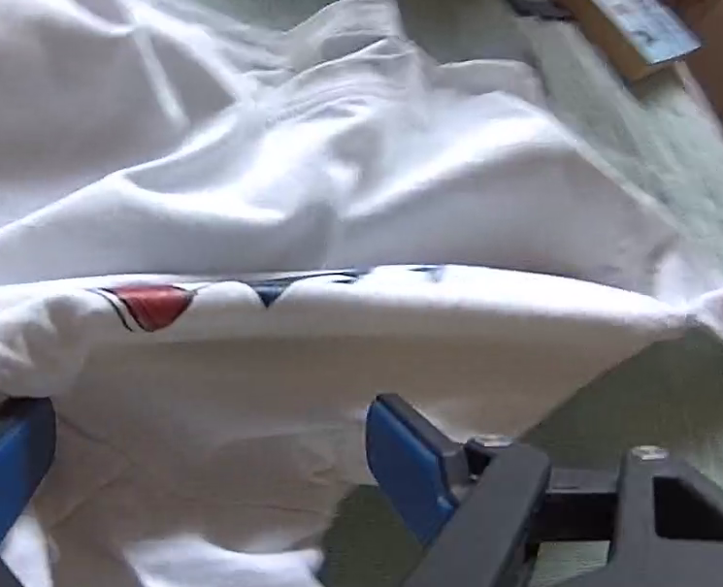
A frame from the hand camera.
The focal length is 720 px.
The camera sees pixel (22, 142) at a depth of 193 mm.
The distance from the camera to pixel (18, 371) is 115 mm.
Measured in 3D, the distance from pixel (331, 517) to pixel (319, 203) is 100 mm.
Comparing how far pixel (646, 482) and pixel (331, 517) are from the camera, the nearer is pixel (646, 482).
Pixel (278, 302) sits 150 mm from the camera.
Pixel (22, 142) lies at a distance from pixel (18, 371) of about 106 mm.
For pixel (319, 203) versus pixel (656, 50), closer to the camera is pixel (319, 203).
